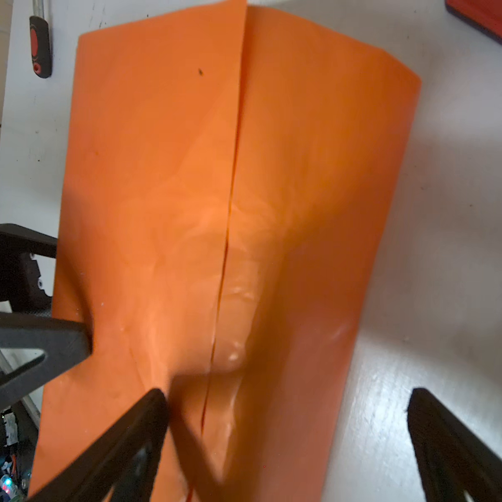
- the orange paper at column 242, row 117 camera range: 7.5 centimeters
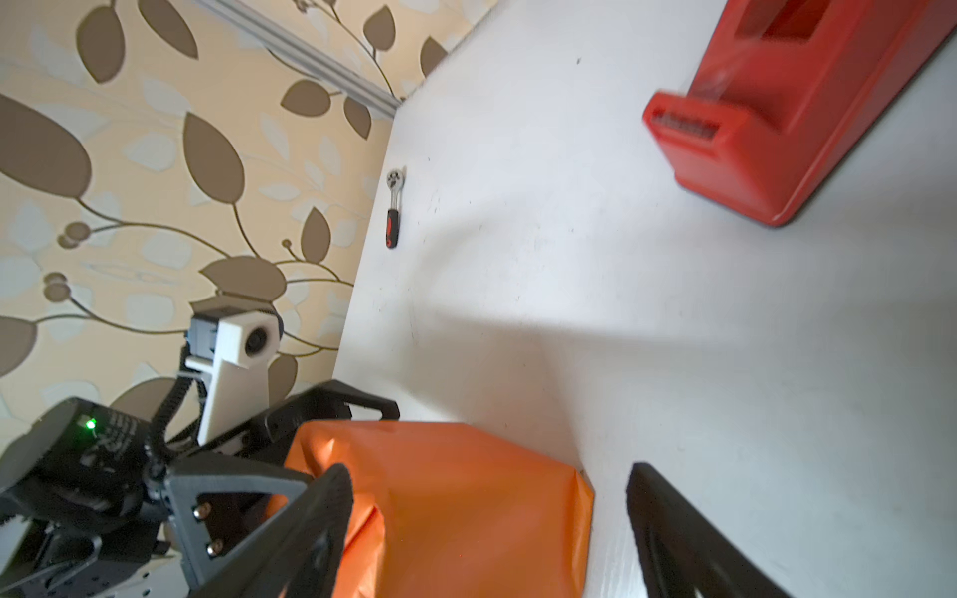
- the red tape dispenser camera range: 11.8 centimeters
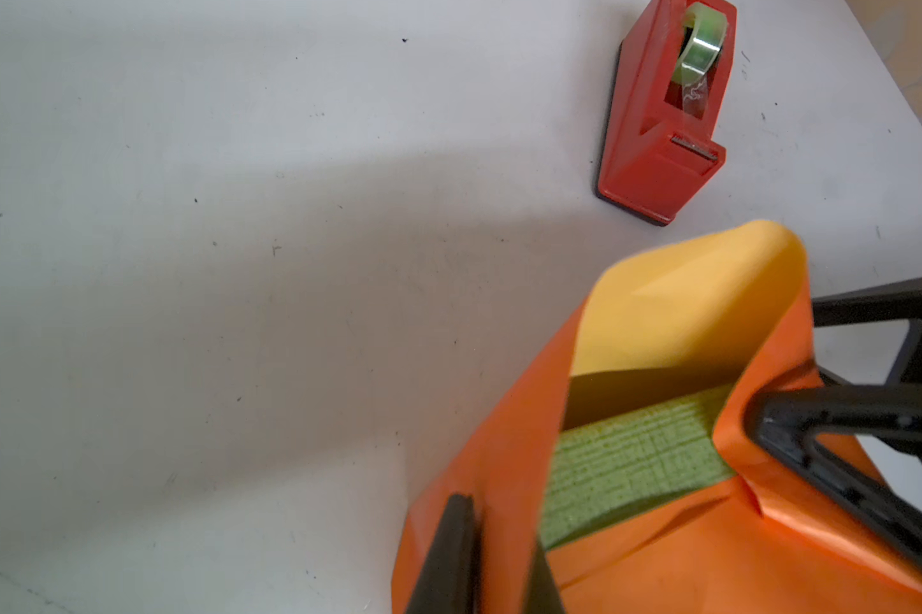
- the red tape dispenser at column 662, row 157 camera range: 26.0 centimeters
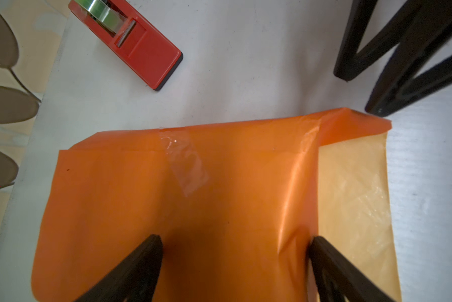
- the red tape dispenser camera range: 18.5 centimeters
